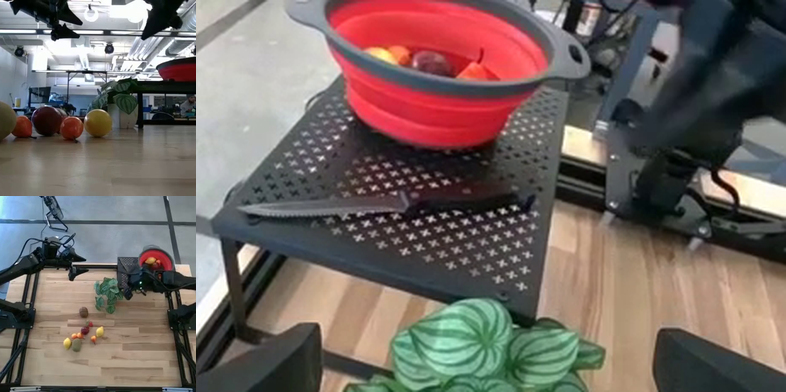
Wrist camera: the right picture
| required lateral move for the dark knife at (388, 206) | left |
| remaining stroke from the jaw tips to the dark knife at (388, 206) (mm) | 279 |
